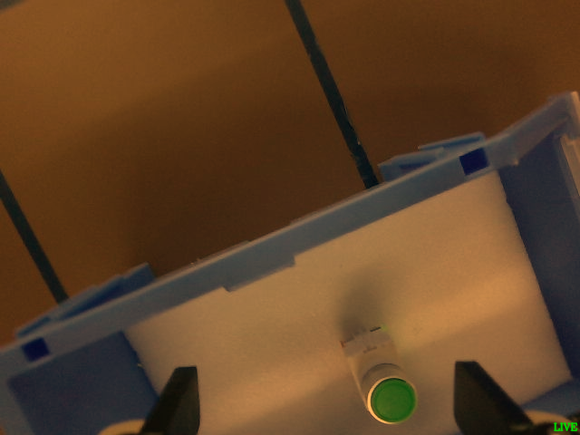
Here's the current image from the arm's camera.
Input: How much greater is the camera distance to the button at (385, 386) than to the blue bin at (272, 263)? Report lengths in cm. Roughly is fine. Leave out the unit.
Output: 9
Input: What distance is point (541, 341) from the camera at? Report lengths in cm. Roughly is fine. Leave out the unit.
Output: 31
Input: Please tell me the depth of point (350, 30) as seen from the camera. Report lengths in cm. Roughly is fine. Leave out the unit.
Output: 29
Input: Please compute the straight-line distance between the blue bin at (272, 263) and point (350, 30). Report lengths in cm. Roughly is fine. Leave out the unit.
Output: 19
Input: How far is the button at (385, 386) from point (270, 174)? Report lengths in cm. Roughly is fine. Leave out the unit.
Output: 16
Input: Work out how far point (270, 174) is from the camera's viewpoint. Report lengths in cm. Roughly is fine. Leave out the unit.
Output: 30
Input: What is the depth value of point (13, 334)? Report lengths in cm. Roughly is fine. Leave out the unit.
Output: 30
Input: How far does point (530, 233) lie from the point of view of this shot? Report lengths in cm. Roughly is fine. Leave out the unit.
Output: 29
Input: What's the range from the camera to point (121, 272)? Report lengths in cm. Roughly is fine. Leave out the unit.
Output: 30
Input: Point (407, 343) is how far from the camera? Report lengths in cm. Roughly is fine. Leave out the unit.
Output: 31
